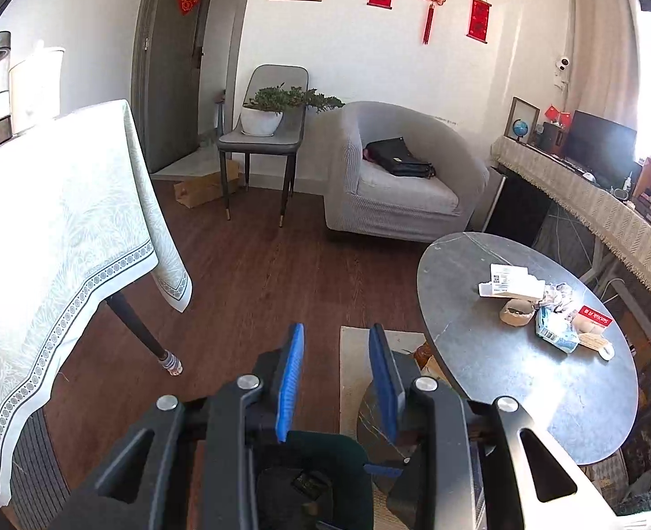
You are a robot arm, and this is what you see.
Between point (x=147, y=368) and point (x=308, y=99), which is further from where the shot was taken?
[A] point (x=308, y=99) [B] point (x=147, y=368)
A
Between point (x=296, y=98) and point (x=240, y=101), which is further from where the shot was taken?
[A] point (x=240, y=101) [B] point (x=296, y=98)
A
Let me check the distance from point (x=296, y=98) to point (x=240, y=101).
[A] 1.5 feet [B] 0.7 feet [C] 3.3 feet
A
In the actual world, point (x=147, y=368) is how far from point (x=308, y=99)?
[A] 0.9 feet [B] 2.1 feet [C] 4.6 feet
C
How far does point (x=456, y=39) lie from the point of view of this shot?
[A] 7.6 feet [B] 0.8 feet [C] 3.6 feet [D] 1.7 feet
C
